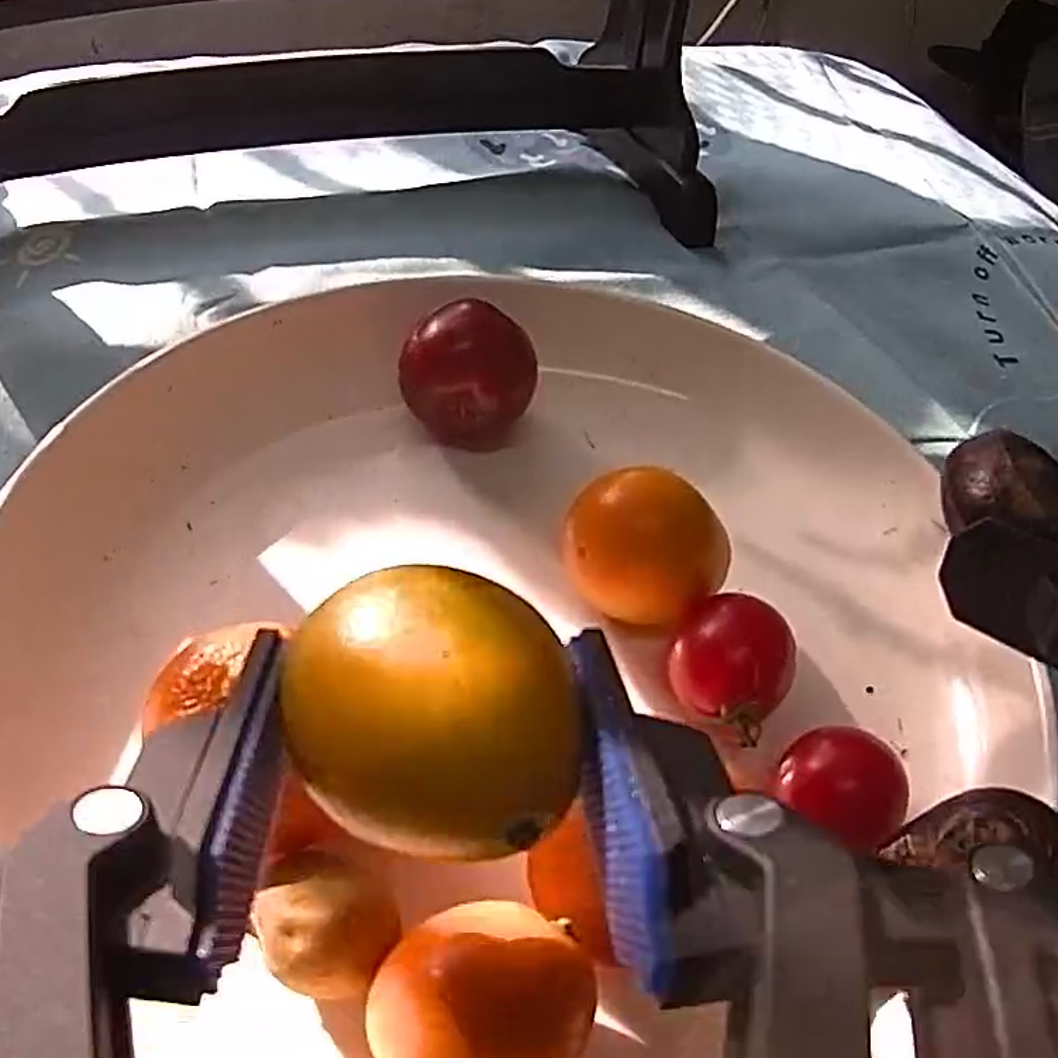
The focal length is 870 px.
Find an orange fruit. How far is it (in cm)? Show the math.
Location: (640, 543)
Edges: (582, 593), (702, 497)
Size in pixels = √((702 - 582)² + (593 - 497)²) = 154 px
Real size ≈ 3.6 cm
Distance from the camera = focal length × real size / size in pixels = 870 × 3.6 / 154 = 20.3 cm
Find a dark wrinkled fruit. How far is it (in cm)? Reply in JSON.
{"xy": [1000, 472], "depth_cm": 12.8}
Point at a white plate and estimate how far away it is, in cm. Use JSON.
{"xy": [257, 467], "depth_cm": 24.2}
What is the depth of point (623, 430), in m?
0.263
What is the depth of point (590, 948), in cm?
13.2
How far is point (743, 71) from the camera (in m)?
0.549
